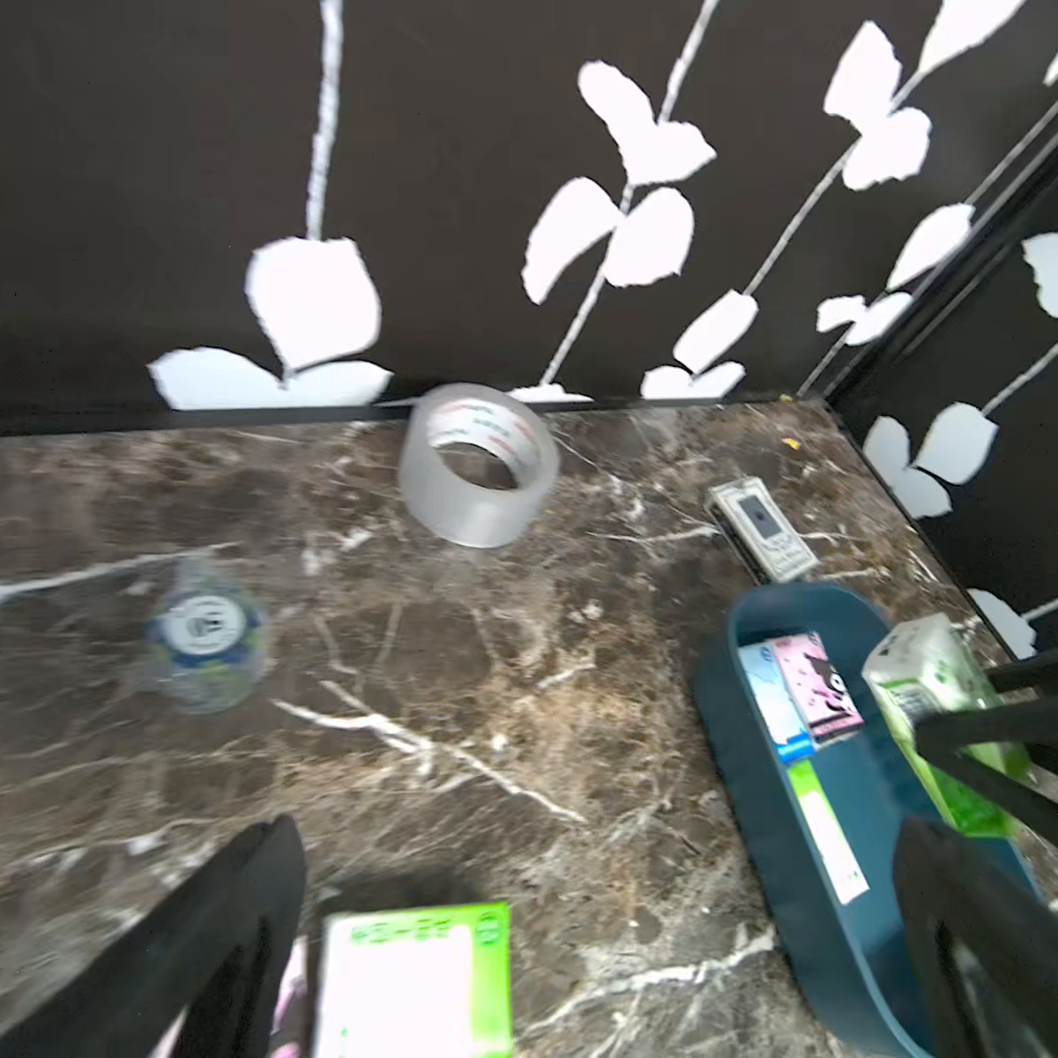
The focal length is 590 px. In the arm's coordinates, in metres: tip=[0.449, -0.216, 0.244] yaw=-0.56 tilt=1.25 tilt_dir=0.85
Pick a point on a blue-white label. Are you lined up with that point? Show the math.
Blue-white label: at (203, 631)
Spot straight below the gripper: (384, 996)
Gap right in the image ≈ -0.106 m
Gap up in the image ≈ 0.107 m
Image right, in the arm's axes = (cos(yaw), sin(yaw)) = (cos(-0.56), sin(-0.56)) = (0.847, -0.531)
Image up, in the arm's axes = (-sin(yaw), cos(yaw)) = (0.531, 0.847)
Move = gap right × image right + gap up × image up = -0.106 × (0.847, -0.531) + 0.107 × (0.531, 0.847) = (-0.033, 0.147) m
New position = tip + move = (0.449, -0.216) + (-0.033, 0.147) = (0.416, -0.069) m
Distance to move = √((-0.033)² + 0.147²) = 0.151 m
Lined up (within 0.02 m)? 0.151 ≥ 0.02, so no
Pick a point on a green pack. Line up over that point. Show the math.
Green pack: at (417, 981)
Spot straight below the gripper: (384, 996)
Gap right in the image ≈ 0.011 m
Gap up in the image ≈ 0.005 m
Image right, in the arm's axes = (cos(yaw), sin(yaw)) = (cos(-0.56), sin(-0.56)) = (0.847, -0.531)
Image up, in the arm's axes = (-sin(yaw), cos(yaw)) = (0.531, 0.847)
Move = gap right × image right + gap up × image up = 0.011 × (0.847, -0.531) + 0.005 × (0.531, 0.847) = (0.012, -0.002) m
New position = tip + move = (0.449, -0.216) + (0.012, -0.002) = (0.461, -0.218) m
Distance to move = √(0.012² + (-0.002)²) = 0.012 m
Lined up before moving (within 0.02 m)? 0.012 < 0.02, so yes
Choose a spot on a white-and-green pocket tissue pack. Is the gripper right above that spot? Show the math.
White-and-green pocket tissue pack: at (930, 678)
Spot straight below the gripper: (384, 996)
Gap right in the image ≈ 0.165 m
Gap up in the image ≈ 0.088 m
Image right, in the arm's axes = (cos(yaw), sin(yaw)) = (cos(-0.56), sin(-0.56)) = (0.847, -0.531)
Image up, in the arm's axes = (-sin(yaw), cos(yaw)) = (0.531, 0.847)
Move = gap right × image right + gap up × image up = 0.165 × (0.847, -0.531) + 0.088 × (0.531, 0.847) = (0.186, -0.013) m
New position = tip + move = (0.449, -0.216) + (0.186, -0.013) = (0.635, -0.229) m
Distance to move = √(0.186² + (-0.013)²) = 0.186 m
Lined up (within 0.02 m)? 0.186 ≥ 0.02, so no
